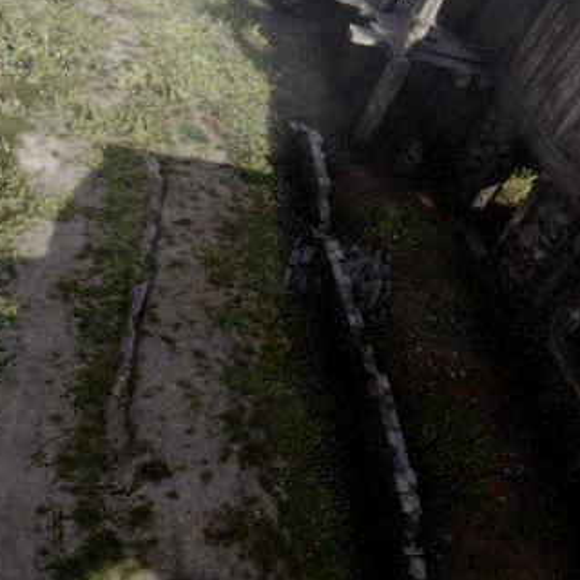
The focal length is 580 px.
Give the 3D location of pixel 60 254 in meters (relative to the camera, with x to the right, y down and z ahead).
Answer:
(-3.16, -0.53, 8.34)

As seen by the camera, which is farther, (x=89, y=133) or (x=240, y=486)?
(x=89, y=133)

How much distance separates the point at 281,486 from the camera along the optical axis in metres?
7.02

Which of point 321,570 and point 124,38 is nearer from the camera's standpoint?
point 321,570

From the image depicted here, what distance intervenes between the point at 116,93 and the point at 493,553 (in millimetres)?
10060

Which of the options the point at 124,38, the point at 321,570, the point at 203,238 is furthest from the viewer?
the point at 124,38

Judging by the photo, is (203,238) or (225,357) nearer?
(225,357)

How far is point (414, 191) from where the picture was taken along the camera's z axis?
12.3 meters

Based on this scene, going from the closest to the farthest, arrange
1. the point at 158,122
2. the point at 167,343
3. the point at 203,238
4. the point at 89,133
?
1. the point at 167,343
2. the point at 203,238
3. the point at 89,133
4. the point at 158,122

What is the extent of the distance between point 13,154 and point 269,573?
729 cm

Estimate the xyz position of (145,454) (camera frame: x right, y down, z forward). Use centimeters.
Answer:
(-159, 182, 683)

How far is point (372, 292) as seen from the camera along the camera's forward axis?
969 centimetres

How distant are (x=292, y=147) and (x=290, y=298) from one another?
165 inches

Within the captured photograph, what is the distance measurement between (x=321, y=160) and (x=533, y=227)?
156 inches

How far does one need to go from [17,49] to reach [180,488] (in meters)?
9.03

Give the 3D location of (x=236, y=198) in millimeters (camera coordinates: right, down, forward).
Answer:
(-913, -1644, 10226)

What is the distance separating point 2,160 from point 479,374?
326 inches

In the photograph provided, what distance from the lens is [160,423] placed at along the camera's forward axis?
7121 millimetres

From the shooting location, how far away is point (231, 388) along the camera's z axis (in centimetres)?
757

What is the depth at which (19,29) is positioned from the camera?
441 inches

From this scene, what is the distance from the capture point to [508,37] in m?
11.3

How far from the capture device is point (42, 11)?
1243 centimetres

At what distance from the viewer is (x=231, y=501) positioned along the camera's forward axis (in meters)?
6.69
